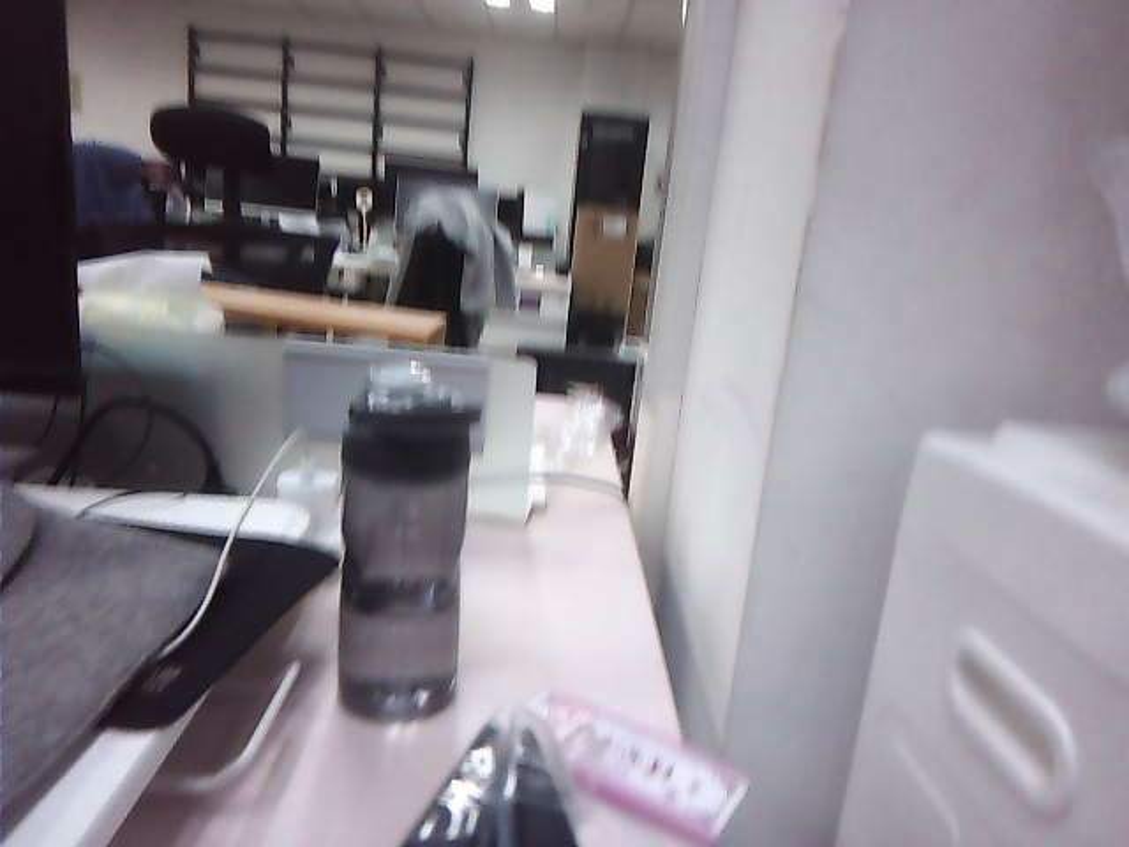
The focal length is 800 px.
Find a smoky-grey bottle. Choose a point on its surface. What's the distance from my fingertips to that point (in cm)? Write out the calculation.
Where the fingertips would meet: at (501, 747), depth ≈ 9.5 cm
Smoky-grey bottle: at (406, 449), depth ≈ 42.2 cm
Forward = object depth - fingertip depth = 42.2 - 9.5 = 32.7 cm
Right of the fingertips ≈ -8.2 cm
Down from the fingertips ≈ -2.6 cm
Total distance = √(forward² + right² + down²) = √(32.7² + (-8.2)² + (-2.6)²) = 33.8 cm
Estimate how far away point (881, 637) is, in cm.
43.7
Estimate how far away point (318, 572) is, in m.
0.512
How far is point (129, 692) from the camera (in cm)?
37.3
